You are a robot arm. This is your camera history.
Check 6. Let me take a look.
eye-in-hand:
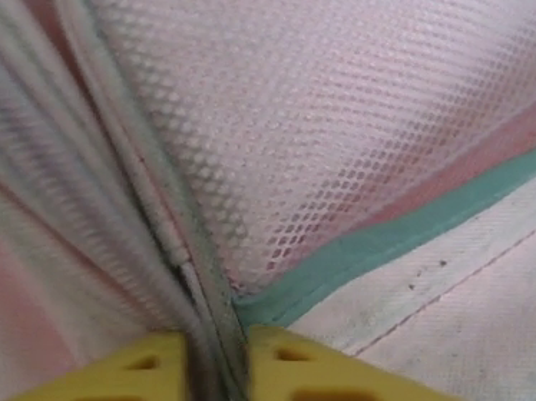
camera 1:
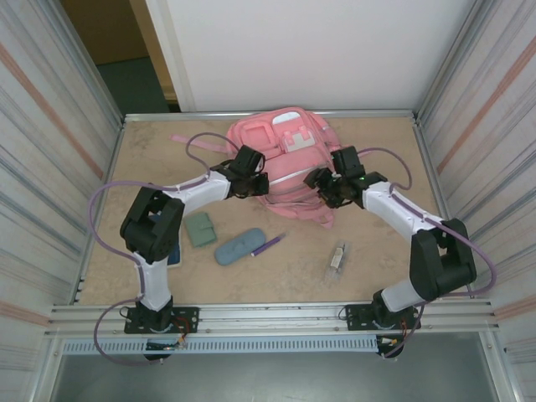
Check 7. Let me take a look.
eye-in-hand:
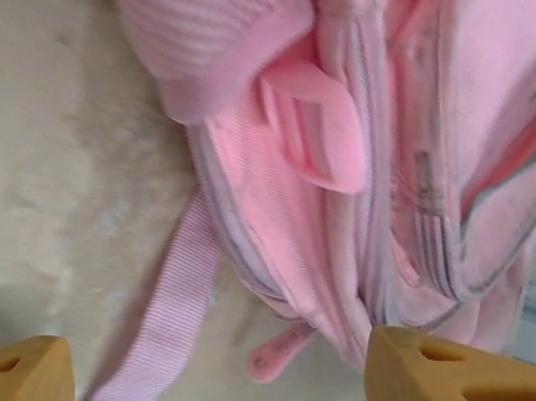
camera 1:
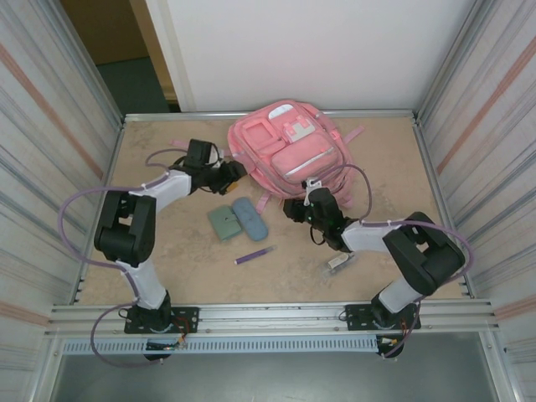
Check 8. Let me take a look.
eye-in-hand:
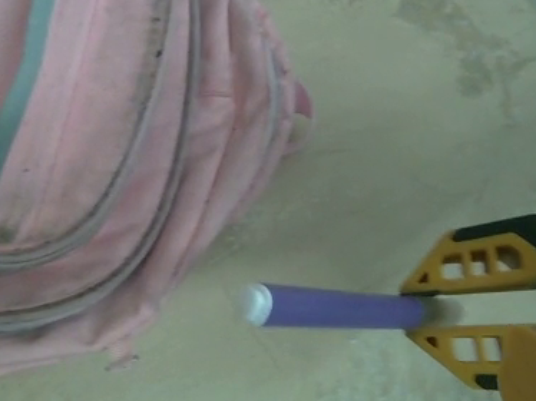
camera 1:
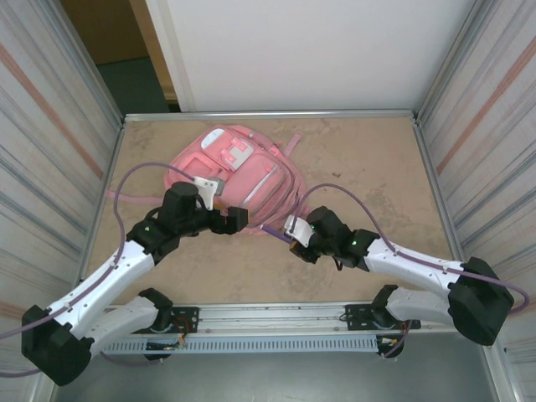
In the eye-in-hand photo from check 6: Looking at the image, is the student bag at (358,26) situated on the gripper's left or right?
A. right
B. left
A.
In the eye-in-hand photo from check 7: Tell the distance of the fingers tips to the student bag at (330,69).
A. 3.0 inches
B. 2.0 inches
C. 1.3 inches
A.
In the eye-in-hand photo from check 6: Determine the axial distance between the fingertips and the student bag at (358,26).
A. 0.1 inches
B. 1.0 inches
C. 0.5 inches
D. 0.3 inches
B.
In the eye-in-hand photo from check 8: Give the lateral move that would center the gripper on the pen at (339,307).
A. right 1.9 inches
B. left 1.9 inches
A.
